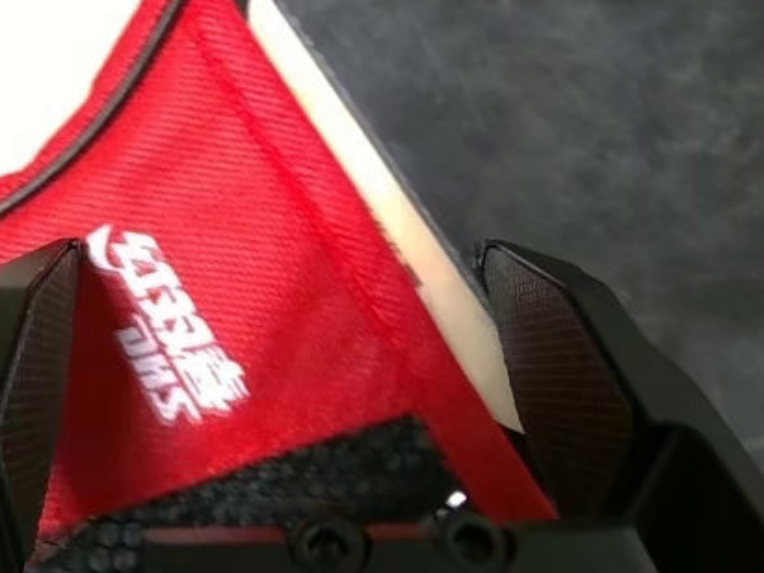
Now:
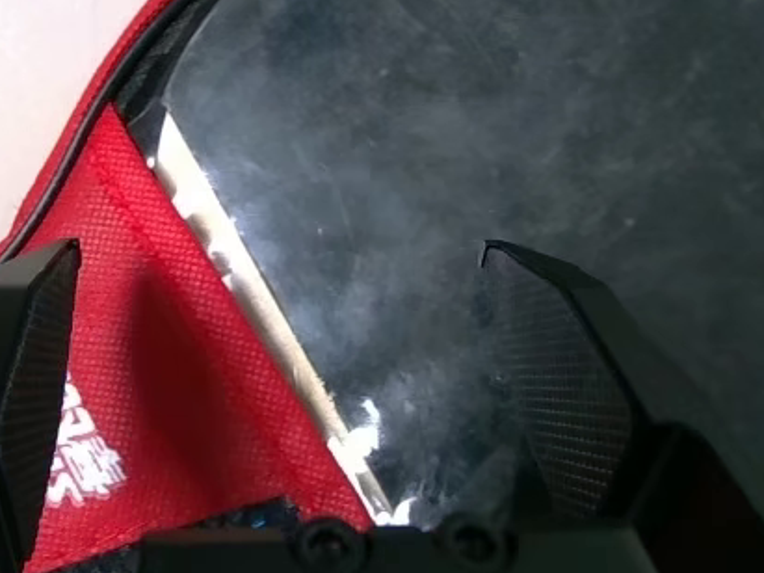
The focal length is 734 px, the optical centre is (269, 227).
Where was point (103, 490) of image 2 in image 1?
[223, 406]
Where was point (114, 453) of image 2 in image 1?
[235, 365]
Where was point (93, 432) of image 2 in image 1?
[212, 342]
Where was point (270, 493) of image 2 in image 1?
[398, 411]
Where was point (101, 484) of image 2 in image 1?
[221, 400]
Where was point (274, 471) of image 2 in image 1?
[403, 387]
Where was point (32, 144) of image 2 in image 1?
[97, 13]
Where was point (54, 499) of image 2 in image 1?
[168, 416]
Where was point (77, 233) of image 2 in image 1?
[178, 121]
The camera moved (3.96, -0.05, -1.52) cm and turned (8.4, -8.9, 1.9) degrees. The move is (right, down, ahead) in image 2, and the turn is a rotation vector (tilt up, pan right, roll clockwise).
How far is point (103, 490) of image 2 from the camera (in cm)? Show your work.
Same point in image 1: (223, 406)
Lens distortion: small
Without the rotation = (223, 406) rotated by (-8.4, 8.9, -1.9) degrees = (346, 526)
Parallax in x = 346 - 103 = 243 px
Pixels from centre = 346 - 269 = 77 px
Depth = (focal length * move right - pixels from centre * move ahead) / parallax = (734 * 3.96 - 77 * (-1.52)) / 243 = (2906.64 - (-117.04)) / 243 = 3023.68 / 243 = 12.4 cm
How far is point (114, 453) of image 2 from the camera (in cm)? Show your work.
Same point in image 1: (235, 365)
Lens distortion: small
Without the rotation = (235, 365) rotated by (-8.4, 8.9, -1.9) degrees = (357, 481)
Parallax in x = 357 - 114 = 243 px
Pixels from centre = 357 - 269 = 88 px
Depth = (focal length * move right - pixels from centre * move ahead) / parallax = (734 * 3.96 - 88 * (-1.52)) / 243 = (2906.64 - (-133.76)) / 243 = 3040.4 / 243 = 12.5 cm
